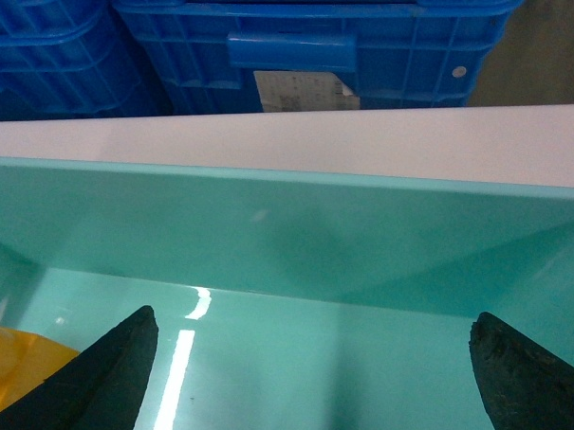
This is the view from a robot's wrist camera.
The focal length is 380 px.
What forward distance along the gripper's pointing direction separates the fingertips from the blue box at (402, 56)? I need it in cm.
Moving straight along its axis, the tool tip reaches the level of the blue box at (402, 56) after 25.3 centimeters.
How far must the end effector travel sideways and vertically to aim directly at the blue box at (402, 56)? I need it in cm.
To line the gripper up with the blue box at (402, 56), it should move 8.4 centimeters to the right and 4.4 centimeters up.
